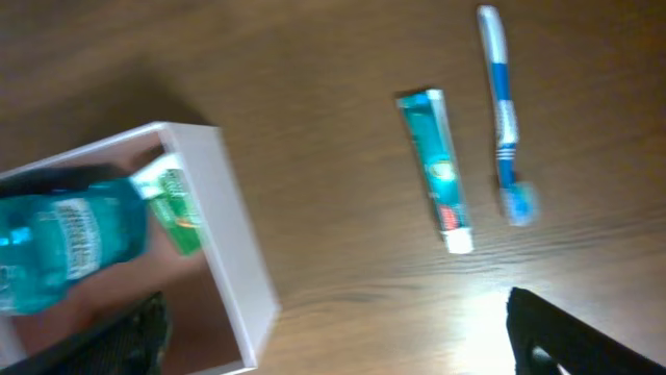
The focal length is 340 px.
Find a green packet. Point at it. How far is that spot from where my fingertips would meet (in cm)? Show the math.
Where the fingertips would meet: pixel (329, 310), depth ≈ 9.5 cm
Green packet: pixel (158, 178), depth ≈ 29.8 cm
Forward = object depth − fingertip depth = 29.8 − 9.5 = 20.3 cm
Right of the fingertips ≈ -15.2 cm
Down from the fingertips ≈ -4.2 cm
Total distance = √(forward² + right² + down²) = √(20.3² + (-15.2)² + (-4.2)²) = 25.7 cm
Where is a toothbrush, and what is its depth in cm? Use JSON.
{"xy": [516, 192], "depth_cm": 29.8}
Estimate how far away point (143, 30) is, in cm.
31.3
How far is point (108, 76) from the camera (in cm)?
32.1
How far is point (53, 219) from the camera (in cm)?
23.0
